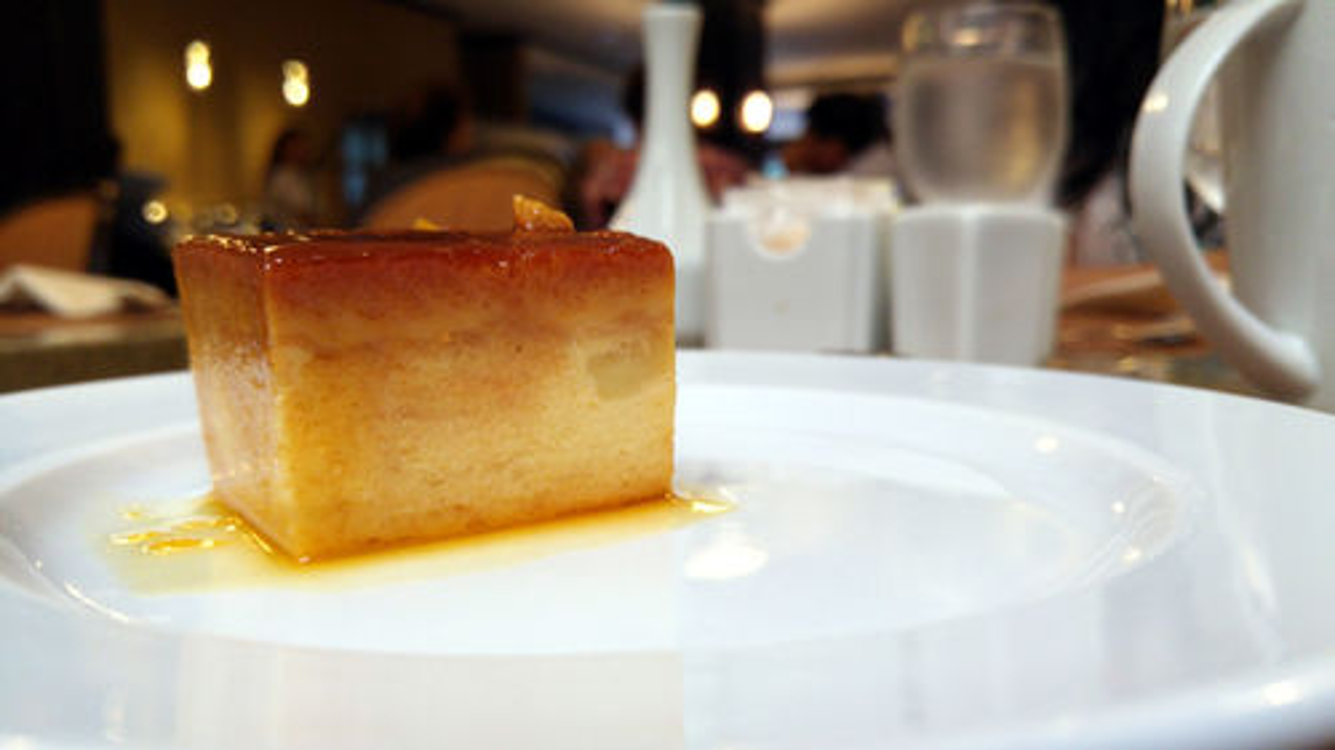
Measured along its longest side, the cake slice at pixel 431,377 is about 0.072 m.
